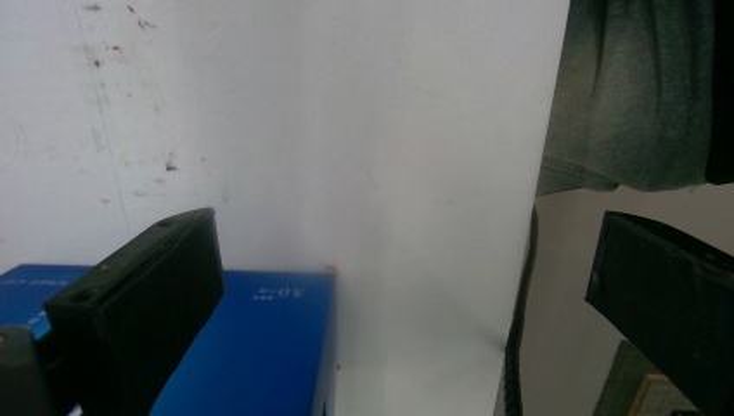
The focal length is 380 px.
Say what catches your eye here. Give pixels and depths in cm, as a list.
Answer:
- box (251, 345): 21.2 cm

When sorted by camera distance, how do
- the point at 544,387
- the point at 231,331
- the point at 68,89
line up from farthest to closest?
the point at 544,387 → the point at 68,89 → the point at 231,331

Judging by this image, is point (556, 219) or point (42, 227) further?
point (556, 219)

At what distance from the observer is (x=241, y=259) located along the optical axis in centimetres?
28.6

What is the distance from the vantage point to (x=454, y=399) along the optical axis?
33.5 centimetres

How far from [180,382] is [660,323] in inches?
7.77

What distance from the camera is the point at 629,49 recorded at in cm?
33.9

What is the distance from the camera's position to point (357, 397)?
0.334 metres

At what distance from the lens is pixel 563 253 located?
40.27 inches

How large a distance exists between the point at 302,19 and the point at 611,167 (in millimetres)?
326

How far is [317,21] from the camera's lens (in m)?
0.229

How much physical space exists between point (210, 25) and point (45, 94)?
121mm

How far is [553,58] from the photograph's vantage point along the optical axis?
9.31 inches

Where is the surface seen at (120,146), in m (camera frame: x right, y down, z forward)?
(-0.169, -0.042, 0.256)

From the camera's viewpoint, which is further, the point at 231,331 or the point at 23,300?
the point at 23,300

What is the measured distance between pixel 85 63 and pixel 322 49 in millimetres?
152

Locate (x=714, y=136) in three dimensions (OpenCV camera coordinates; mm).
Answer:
(317, -66, 342)

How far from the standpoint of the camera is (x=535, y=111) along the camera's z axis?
24.8cm
